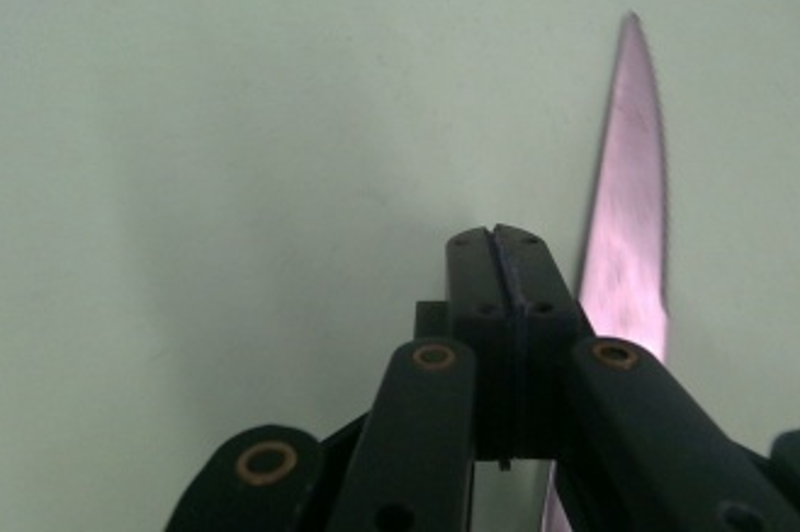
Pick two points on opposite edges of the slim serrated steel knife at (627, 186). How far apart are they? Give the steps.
Actual span ≈ 1.5 cm
Endpoints: (597, 187), (665, 186)
Span in pixels = √((665 − 597)² + (187 − 186)²) = 68 px
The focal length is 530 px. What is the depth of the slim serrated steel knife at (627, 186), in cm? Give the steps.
Distance from the camera = focal length × actual span ÷ span in pixels = 530 × 1.5 ÷ 68 = 11.7 cm
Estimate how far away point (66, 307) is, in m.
0.14
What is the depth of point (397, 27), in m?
0.14
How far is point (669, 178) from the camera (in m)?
0.12
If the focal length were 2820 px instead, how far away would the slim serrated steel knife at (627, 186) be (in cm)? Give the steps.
Distance from the camera = focal length × actual span ÷ span in pixels = 2820 × 1.5 ÷ 68 = 62.2 cm
